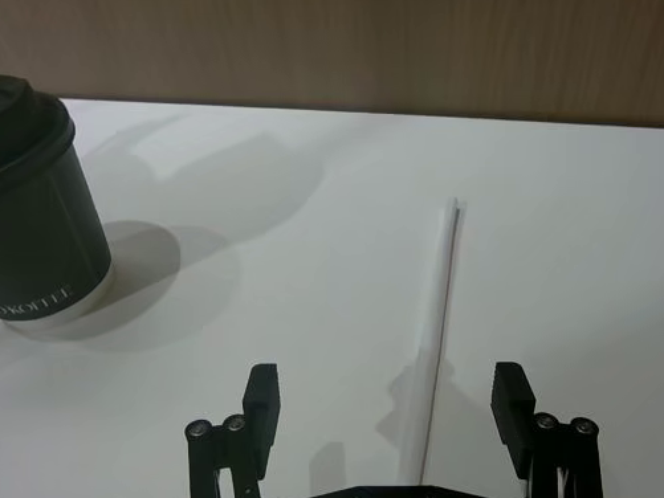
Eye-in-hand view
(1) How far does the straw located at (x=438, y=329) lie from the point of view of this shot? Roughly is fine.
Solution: around 0.25m
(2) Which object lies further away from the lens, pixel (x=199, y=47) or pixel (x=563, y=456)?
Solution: pixel (x=199, y=47)
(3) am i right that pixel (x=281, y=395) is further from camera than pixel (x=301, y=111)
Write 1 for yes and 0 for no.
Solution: 0
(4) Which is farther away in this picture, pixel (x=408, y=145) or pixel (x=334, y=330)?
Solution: pixel (x=408, y=145)
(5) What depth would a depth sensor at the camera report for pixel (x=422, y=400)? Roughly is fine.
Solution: around 0.22m
